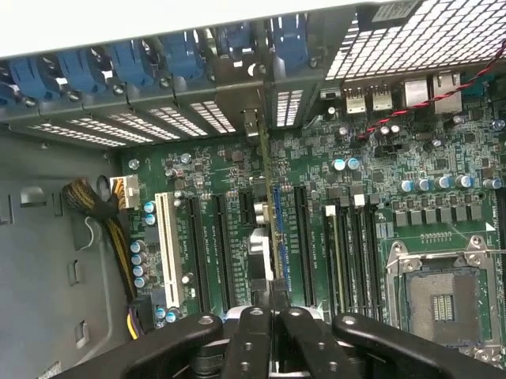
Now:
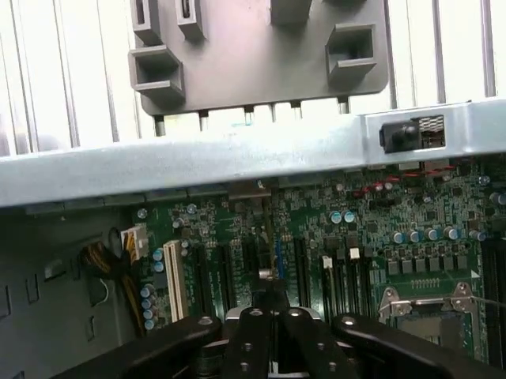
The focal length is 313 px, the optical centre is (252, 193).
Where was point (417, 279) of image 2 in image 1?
[428, 232]
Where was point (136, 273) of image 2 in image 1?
[125, 223]
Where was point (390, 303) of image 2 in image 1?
[399, 259]
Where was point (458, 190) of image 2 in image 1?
[471, 136]
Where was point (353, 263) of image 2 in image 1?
[357, 212]
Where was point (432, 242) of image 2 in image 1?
[443, 191]
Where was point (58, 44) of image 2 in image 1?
out of view
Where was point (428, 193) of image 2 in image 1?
[438, 139]
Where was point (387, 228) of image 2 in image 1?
[394, 177]
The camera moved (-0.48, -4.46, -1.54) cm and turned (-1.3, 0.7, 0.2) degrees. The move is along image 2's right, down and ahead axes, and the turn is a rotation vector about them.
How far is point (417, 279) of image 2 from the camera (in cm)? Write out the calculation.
Same point in image 1: (428, 232)
Lens distortion: small
Corrected for the turn = (428, 232) rotated by (1.3, -0.7, -0.2) degrees = (423, 224)
Disparity in y = 224 − 279 = -55 px
Pixels from centre = 224 − 193 = 31 px
Depth = (focal length × move down − pixels from centre × move ahead) ÷ disparity = (313 × (-4.46) − 31 × (-1.54)) ÷ (-55) = (-1395.98 − (-47.74)) ÷ (-55) = -1348.24 ÷ (-55) = 24.5 cm
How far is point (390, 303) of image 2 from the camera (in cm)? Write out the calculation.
Same point in image 1: (399, 259)
Lens distortion: small
Corrected for the turn = (399, 259) rotated by (1.3, -0.7, -0.2) degrees = (394, 251)
Disparity in y = 251 − 303 = -52 px
Pixels from centre = 251 − 193 = 58 px
Depth = (focal length × move down − pixels from centre × move ahead) ÷ disparity = (313 × (-4.46) − 58 × (-1.54)) ÷ (-52) = (-1395.98 − (-89.32)) ÷ (-52) = -1306.66 ÷ (-52) = 25.1 cm
